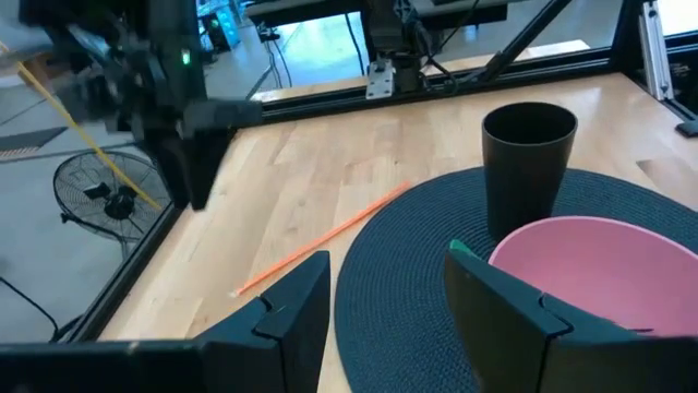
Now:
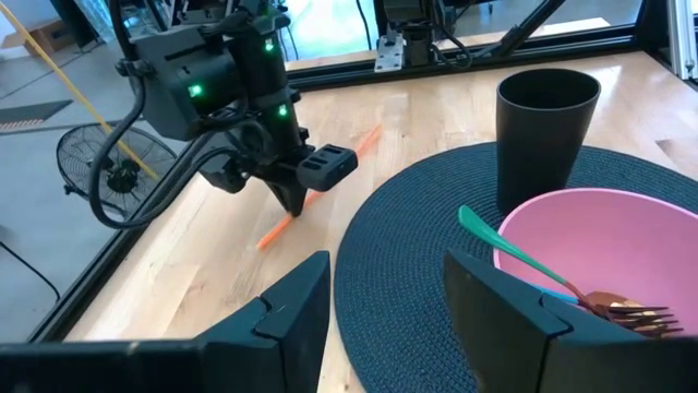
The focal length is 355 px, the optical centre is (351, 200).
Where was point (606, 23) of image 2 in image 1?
[586, 46]
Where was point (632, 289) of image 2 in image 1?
[621, 314]
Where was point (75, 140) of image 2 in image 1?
[72, 168]
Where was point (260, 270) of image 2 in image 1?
hidden
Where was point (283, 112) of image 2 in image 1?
moved
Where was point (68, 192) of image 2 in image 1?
[65, 220]
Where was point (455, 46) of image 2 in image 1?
[441, 72]
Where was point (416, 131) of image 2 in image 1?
[407, 157]
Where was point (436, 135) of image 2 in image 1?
[428, 161]
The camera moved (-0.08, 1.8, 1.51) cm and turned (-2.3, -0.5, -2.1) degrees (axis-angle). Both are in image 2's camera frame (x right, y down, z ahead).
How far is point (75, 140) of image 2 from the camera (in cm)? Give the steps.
Match in image 1: (72, 168)
Lens distortion: small
With the camera's turn undone = (72, 168) rotated by (2.3, 0.5, 2.1) degrees = (77, 144)
Disparity in y = 144 - 140 = 4 px, too small to triangulate
Estimated depth ≈ 151.8 cm
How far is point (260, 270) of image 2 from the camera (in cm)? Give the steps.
Match in image 1: hidden, so can't triangulate
Estimated depth ≈ 37.7 cm
